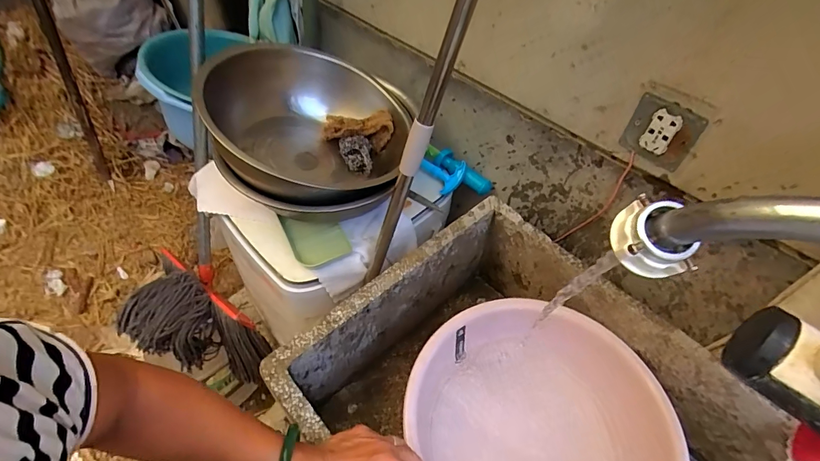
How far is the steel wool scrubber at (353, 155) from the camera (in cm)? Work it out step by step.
Opposite edges: (358, 134), (358, 173)
Actual size: about 7.3 cm
Size in pixels = 173 - 134 = 39 px
Focal length: about 420 px
Distance = focal length * actual size / size in pixels = 420 * 7.3 / 39 = 78.6 cm
